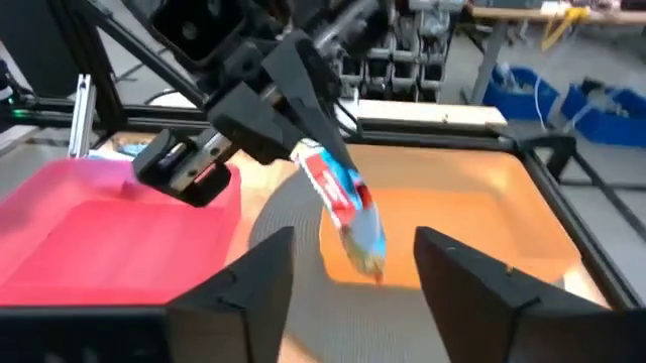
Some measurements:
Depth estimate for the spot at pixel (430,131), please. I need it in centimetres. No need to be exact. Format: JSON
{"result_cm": 59}
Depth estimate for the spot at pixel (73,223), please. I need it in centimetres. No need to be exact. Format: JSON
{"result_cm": 42}
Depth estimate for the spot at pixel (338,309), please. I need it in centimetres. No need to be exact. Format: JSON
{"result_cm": 33}
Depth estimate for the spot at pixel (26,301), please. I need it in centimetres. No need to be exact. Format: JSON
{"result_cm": 30}
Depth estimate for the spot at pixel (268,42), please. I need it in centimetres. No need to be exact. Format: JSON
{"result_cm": 17}
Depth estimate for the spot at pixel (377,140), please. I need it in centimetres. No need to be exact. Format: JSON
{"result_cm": 56}
